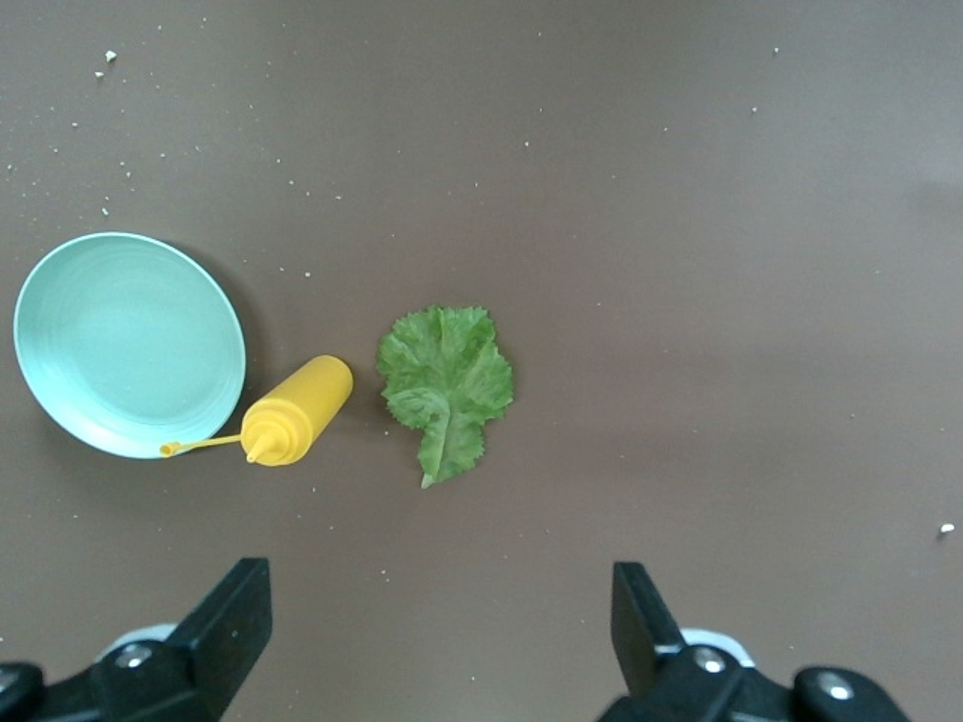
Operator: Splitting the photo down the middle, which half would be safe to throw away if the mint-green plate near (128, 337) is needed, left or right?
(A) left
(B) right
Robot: (B) right
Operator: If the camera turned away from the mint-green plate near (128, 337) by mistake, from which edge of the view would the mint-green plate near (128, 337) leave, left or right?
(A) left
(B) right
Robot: (A) left
